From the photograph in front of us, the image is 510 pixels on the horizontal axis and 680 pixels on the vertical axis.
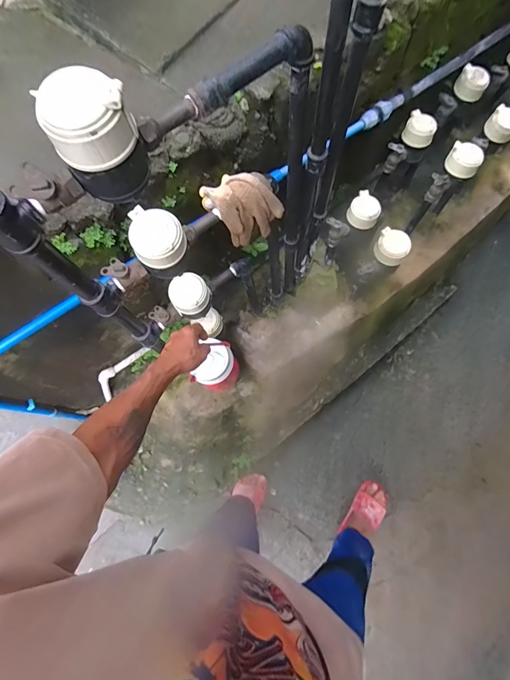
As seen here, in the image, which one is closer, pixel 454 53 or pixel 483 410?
pixel 454 53

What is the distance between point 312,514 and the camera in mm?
1300

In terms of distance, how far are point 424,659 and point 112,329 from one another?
147.3 cm

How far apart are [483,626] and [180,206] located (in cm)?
163.1

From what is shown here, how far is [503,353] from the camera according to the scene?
1496 mm

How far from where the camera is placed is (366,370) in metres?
1.34

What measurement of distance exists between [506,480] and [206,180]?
1.53 meters

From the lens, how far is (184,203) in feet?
2.46

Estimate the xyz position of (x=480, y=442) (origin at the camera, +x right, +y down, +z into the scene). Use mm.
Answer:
(906, 411, 1412)

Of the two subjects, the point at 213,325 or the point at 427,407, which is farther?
the point at 427,407

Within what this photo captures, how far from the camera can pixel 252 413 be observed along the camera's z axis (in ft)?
3.87

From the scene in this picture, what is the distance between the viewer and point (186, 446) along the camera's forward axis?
118.3 cm

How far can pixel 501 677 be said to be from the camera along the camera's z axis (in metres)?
1.14

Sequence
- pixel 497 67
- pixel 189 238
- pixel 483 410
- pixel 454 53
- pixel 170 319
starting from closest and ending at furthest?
pixel 189 238 → pixel 170 319 → pixel 454 53 → pixel 497 67 → pixel 483 410

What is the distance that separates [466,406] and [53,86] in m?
1.58

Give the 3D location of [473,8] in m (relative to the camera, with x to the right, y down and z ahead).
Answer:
(0.562, -0.854, 0.906)

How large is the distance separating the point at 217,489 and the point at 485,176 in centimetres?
155.3

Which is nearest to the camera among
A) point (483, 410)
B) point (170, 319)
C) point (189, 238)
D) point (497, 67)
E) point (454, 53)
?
point (189, 238)

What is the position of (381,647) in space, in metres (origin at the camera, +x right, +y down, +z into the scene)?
(0.433, 1.054, 1.205)

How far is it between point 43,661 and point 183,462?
3.564ft

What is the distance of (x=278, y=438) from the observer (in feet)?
4.11

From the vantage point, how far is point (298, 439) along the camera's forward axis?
1298 millimetres
